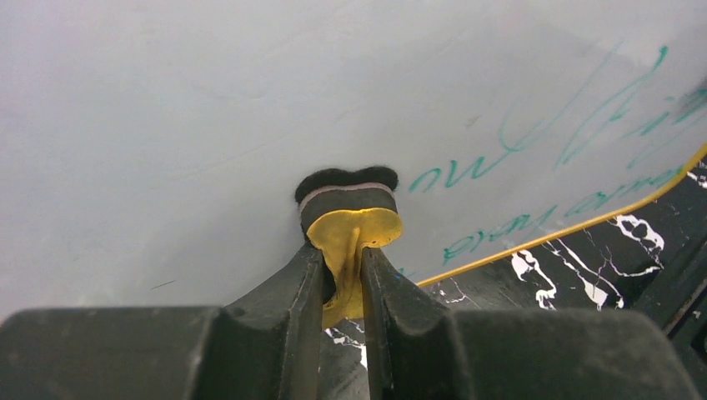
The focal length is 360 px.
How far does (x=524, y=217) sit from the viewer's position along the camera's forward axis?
20.0 centimetres

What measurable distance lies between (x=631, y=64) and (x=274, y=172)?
129 mm

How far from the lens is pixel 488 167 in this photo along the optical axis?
0.502 ft

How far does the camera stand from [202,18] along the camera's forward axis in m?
0.081

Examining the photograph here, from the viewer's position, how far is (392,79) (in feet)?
0.357

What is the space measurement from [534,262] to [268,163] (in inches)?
9.87

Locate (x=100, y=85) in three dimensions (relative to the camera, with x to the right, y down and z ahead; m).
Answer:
(-0.058, -0.028, 0.083)

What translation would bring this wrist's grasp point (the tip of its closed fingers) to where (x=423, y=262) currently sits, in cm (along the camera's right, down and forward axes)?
(4.6, 1.6, 5.6)

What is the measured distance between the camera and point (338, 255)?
131 millimetres

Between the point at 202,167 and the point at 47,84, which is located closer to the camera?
the point at 47,84

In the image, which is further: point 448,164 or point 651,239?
point 651,239

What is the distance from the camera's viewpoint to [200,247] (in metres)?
0.138

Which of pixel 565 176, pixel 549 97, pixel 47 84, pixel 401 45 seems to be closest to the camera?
pixel 47 84

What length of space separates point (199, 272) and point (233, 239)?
2.3 centimetres

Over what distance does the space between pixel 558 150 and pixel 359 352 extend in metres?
0.181

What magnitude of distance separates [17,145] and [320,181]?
84mm

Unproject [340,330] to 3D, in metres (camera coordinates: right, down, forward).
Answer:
(-0.005, 0.090, 0.257)

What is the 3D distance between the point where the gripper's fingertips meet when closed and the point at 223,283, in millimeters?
55

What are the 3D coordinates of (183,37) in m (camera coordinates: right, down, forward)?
(-0.038, -0.038, 0.083)

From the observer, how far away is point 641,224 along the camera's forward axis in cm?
30.8

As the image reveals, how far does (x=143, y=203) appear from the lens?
11.3 centimetres

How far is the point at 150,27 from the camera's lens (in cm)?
7.9

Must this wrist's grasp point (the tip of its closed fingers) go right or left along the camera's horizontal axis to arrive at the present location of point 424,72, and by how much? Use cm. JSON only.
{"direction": "right", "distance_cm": 2.6}

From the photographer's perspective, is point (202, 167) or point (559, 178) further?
point (559, 178)

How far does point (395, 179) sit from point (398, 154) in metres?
0.013

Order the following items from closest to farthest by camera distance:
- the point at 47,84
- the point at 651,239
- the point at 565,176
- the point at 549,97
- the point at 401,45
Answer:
the point at 47,84
the point at 401,45
the point at 549,97
the point at 565,176
the point at 651,239

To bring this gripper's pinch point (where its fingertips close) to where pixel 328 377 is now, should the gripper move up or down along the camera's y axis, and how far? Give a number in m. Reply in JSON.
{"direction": "down", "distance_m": 0.101}
